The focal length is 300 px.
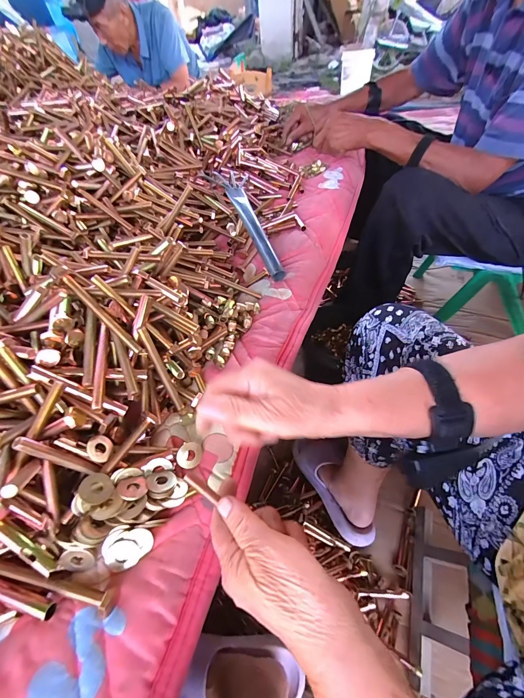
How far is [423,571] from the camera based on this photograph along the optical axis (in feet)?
1.909

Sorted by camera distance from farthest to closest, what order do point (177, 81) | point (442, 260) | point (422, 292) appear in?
1. point (177, 81)
2. point (422, 292)
3. point (442, 260)

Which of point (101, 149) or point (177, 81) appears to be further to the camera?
point (177, 81)

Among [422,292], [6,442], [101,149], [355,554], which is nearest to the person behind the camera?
[6,442]

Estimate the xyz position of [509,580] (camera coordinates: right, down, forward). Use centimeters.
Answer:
(21.5, 20.2, 26.3)

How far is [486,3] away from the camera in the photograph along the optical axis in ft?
2.122

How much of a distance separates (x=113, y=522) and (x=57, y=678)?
0.090 m

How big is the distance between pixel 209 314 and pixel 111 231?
230 millimetres

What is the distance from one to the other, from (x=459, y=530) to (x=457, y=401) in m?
0.216

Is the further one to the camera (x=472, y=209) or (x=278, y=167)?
(x=278, y=167)

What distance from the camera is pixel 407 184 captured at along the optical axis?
23.33 inches

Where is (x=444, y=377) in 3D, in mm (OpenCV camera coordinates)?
(152, 24, 252)

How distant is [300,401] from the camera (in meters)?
0.229

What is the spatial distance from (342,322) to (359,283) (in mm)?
121

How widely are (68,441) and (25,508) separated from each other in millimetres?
60

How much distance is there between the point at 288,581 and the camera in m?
0.180

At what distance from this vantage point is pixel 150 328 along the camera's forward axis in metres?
0.314

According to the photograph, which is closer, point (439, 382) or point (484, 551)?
point (439, 382)

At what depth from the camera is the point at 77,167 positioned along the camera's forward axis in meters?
0.500

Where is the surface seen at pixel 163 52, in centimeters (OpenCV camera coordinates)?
(-44.3, -133.0, 135.8)

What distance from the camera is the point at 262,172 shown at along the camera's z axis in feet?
2.252

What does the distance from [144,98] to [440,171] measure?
771mm

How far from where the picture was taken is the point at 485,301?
101.7 cm
